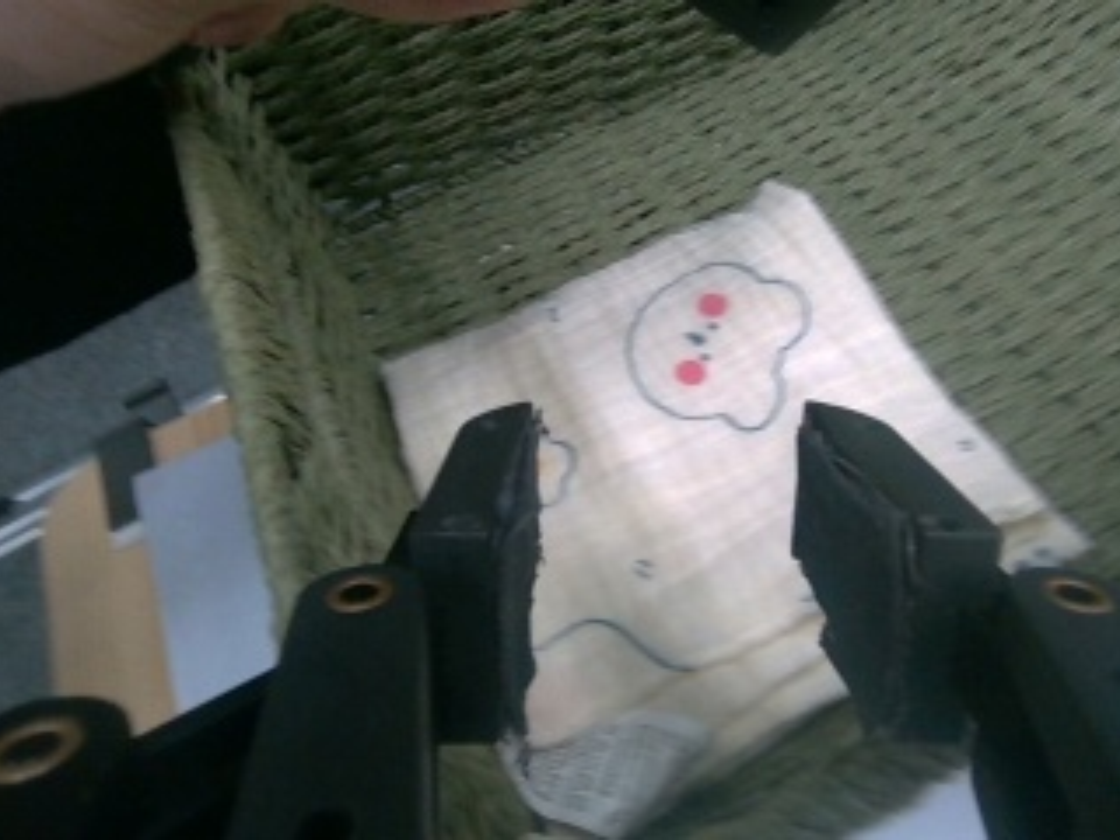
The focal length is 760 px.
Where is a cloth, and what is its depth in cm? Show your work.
Location: (670, 358)
Endpoints: (629, 261), (834, 699)
Size in pixels = √((834 − 629)² + (699 − 261)²) = 484 px
Real size ≈ 14.1 cm
Depth = focal length × real size / size in pixels = 760 × 14.1 / 484 = 22.1 cm
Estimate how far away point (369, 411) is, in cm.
21.0
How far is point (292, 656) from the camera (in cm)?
6.1
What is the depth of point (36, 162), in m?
0.81
